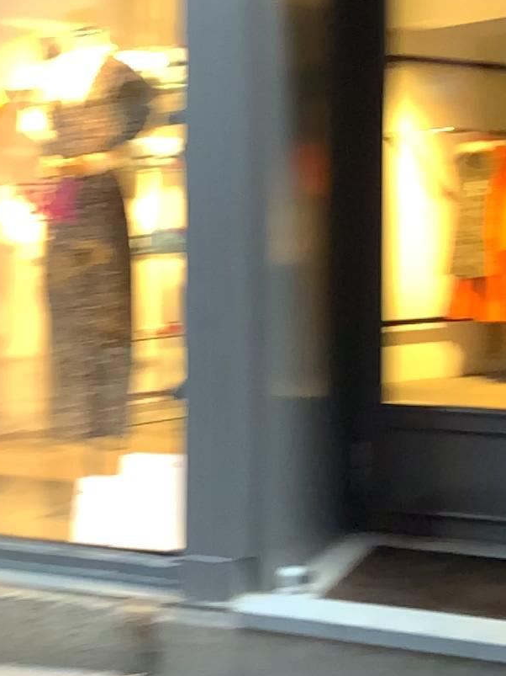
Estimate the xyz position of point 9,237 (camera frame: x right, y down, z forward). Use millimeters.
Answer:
(-882, -361, 4798)

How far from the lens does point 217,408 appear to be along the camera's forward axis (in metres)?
4.01

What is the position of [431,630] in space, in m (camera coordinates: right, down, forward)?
(0.49, 0.80, 3.70)

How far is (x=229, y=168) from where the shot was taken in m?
3.92

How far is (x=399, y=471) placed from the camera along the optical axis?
15.9 feet

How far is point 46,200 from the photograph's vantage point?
4.70 metres

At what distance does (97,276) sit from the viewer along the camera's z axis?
4716 millimetres

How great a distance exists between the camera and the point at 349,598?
3.98m

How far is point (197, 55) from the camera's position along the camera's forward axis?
12.9 ft

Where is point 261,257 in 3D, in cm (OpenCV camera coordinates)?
(2, -24, 398)

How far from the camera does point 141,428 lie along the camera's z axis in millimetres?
4779

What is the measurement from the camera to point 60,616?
13.9 ft
